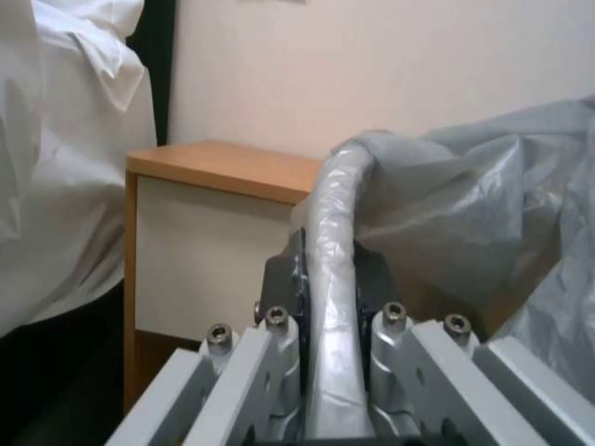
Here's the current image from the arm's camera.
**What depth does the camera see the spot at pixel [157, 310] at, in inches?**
approx. 14.5 inches

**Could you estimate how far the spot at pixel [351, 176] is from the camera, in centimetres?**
approx. 13.8 centimetres

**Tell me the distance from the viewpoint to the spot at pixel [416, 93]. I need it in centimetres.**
approx. 63.5 centimetres

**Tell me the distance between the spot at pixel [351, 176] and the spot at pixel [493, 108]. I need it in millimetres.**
approx. 660 millimetres

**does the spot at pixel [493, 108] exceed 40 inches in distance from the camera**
no

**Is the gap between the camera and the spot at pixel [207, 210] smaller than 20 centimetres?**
no

